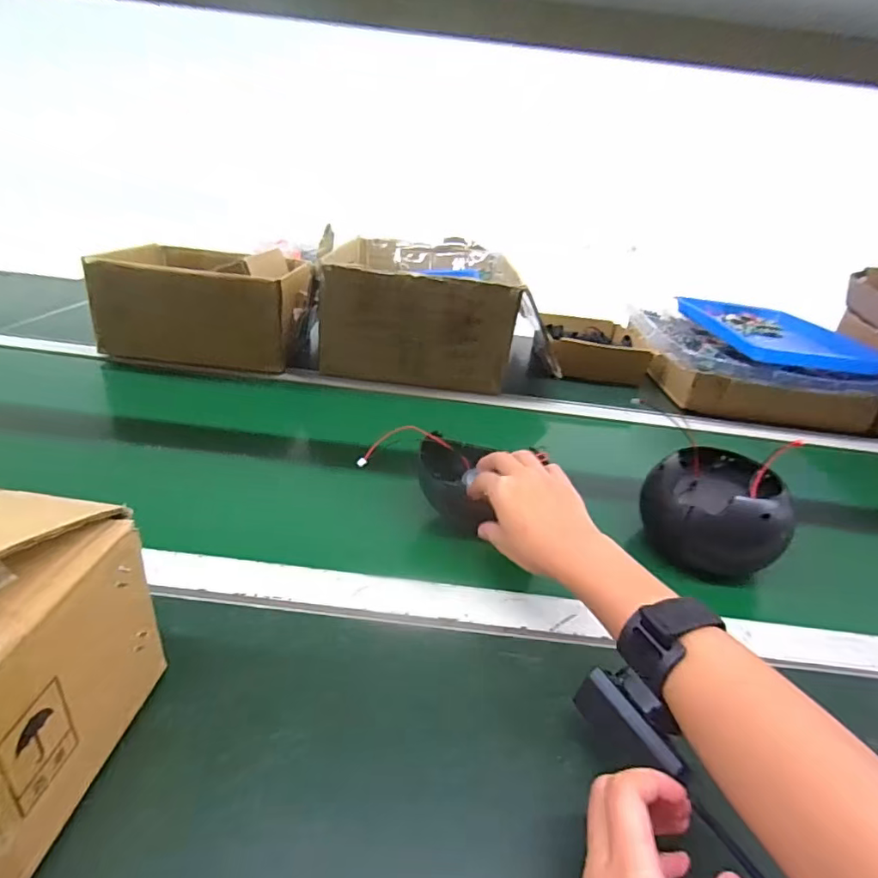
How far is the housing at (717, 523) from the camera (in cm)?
51.6
